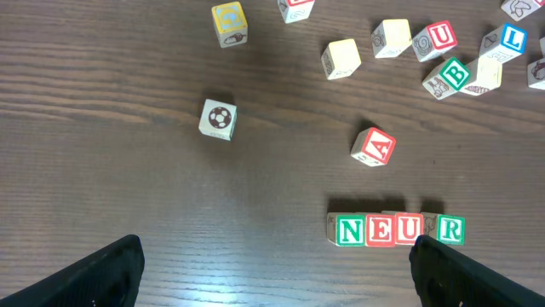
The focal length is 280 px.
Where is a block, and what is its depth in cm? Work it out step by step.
Location: (227, 13)
Opposite edges: (214, 28), (245, 20)
Apparent size = sqrt((245 - 214)^2 + (28 - 20)^2) = 32 px
Physical size: about 3.2 cm
Distance = focal length * physical size / apparent size = 280 * 3.2 / 32 = 28.0 cm
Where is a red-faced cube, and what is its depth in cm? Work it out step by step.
Location: (379, 222)
Opposite edges: (380, 214), (380, 246)
Apparent size = 246 - 214 = 32 px
Physical size: about 3.1 cm
Distance = focal length * physical size / apparent size = 280 * 3.1 / 32 = 27.1 cm
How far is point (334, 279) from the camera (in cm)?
28.8
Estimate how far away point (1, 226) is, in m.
0.257
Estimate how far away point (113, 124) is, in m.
0.281
